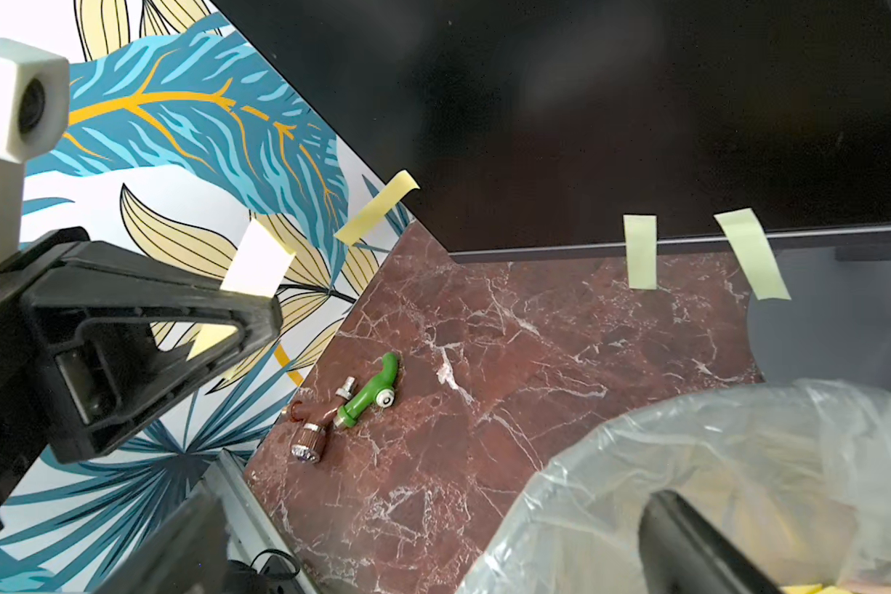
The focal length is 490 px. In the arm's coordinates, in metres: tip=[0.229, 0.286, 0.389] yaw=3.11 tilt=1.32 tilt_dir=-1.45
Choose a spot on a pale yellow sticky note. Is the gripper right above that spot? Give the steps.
Pale yellow sticky note: at (740, 226)
Where the gripper would land: below the picture
Offset right in the picture ~ 0.109 m
Offset up in the picture ~ 0.186 m
Picture right, in the arm's axes = (cos(yaw), sin(yaw)) = (cos(3.11), sin(3.11)) = (-1.000, 0.032)
Picture up, in the arm's axes = (-sin(yaw), cos(yaw)) = (-0.032, -1.000)
Move = offset right * picture right + offset up * picture up = 0.109 * (-1.000, 0.032) + 0.186 * (-0.032, -1.000) = (-0.115, -0.183) m
Goal = tip + move = (0.229, 0.286) + (-0.115, -0.183) = (0.114, 0.103) m
Distance to move = sqrt((-0.115)**2 + (-0.183)**2) = 0.216 m
Lined up (within 0.02 m)? 0.216 >= 0.02, so no
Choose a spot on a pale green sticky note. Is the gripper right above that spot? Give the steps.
Pale green sticky note: at (639, 226)
Where the gripper would land: below the picture
Offset right in the picture ~ 0.057 m
Offset up in the picture ~ 0.206 m
Picture right, in the arm's axes = (cos(yaw), sin(yaw)) = (cos(3.11), sin(3.11)) = (-1.000, 0.032)
Picture up, in the arm's axes = (-sin(yaw), cos(yaw)) = (-0.032, -1.000)
Move = offset right * picture right + offset up * picture up = 0.057 * (-1.000, 0.032) + 0.206 * (-0.032, -1.000) = (-0.064, -0.204) m
Goal = tip + move = (0.229, 0.286) + (-0.064, -0.204) = (0.165, 0.082) m
Distance to move = sqrt((-0.064)**2 + (-0.204)**2) = 0.214 m
Lined up (within 0.02 m)? 0.214 >= 0.02, so no
